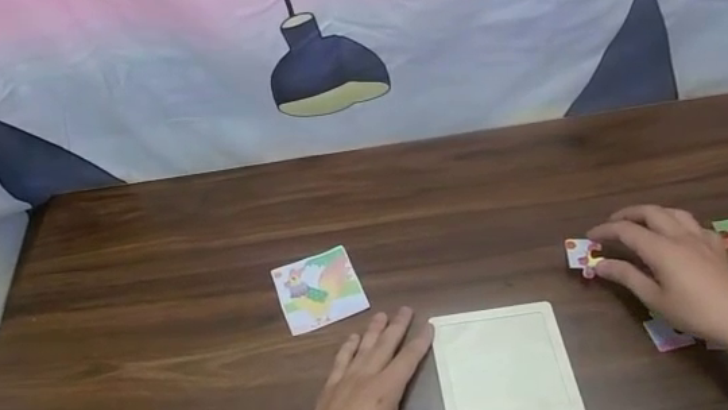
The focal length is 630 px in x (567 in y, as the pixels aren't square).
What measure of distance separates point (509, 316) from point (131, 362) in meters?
0.355

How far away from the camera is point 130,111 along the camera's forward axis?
614 mm

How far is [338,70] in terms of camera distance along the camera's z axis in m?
0.582

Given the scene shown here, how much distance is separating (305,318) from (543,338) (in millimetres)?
215

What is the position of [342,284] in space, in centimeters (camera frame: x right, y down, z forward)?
(-2.1, 8.6, 61.7)

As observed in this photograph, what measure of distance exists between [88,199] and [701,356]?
647 millimetres

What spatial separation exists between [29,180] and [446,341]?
480 millimetres

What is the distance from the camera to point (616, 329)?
556 mm

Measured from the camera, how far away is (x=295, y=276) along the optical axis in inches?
24.76

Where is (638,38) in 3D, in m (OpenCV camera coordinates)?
(0.256, -0.172, 0.598)

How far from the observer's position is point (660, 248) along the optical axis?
1.655 ft

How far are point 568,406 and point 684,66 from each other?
0.387 m

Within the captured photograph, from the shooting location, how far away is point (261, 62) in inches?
21.47

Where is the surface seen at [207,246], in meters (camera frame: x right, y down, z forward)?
(-0.166, 0.049, 0.662)

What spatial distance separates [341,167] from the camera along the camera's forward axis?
0.708 m

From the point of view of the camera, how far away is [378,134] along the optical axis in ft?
2.225

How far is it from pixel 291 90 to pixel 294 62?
0.132 feet

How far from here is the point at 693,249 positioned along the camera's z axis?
49.5 centimetres
